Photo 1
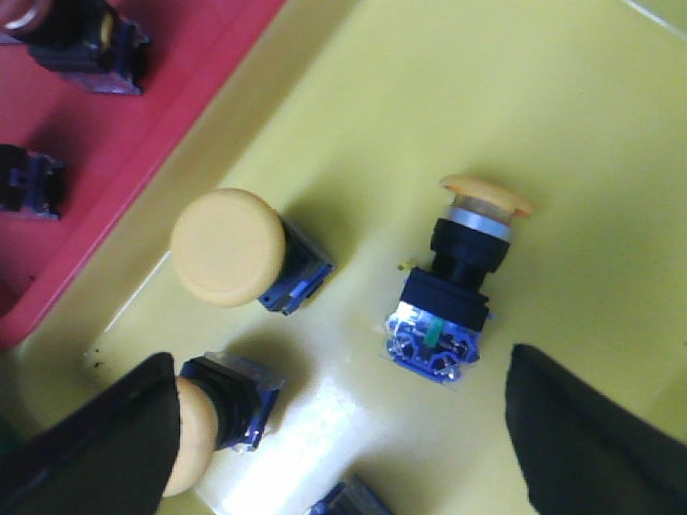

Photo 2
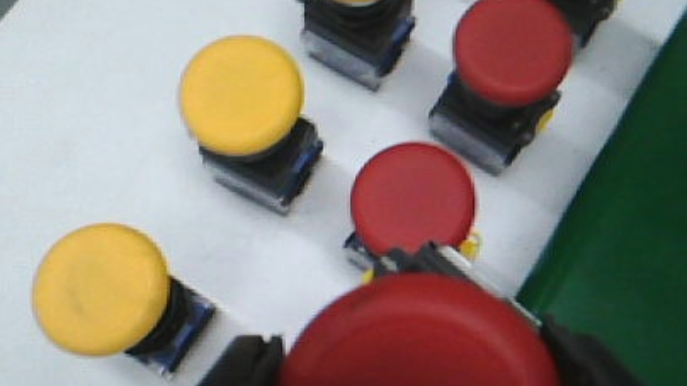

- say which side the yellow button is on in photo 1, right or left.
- Left.
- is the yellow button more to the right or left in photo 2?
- Left.
